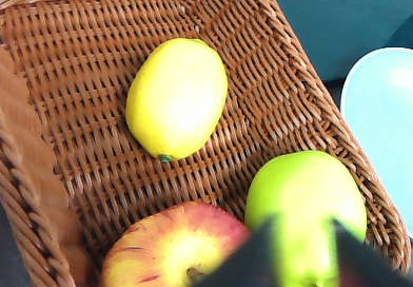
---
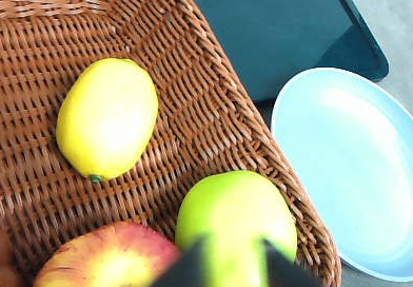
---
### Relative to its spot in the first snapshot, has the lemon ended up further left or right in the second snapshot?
left

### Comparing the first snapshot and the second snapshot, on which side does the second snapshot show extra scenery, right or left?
right

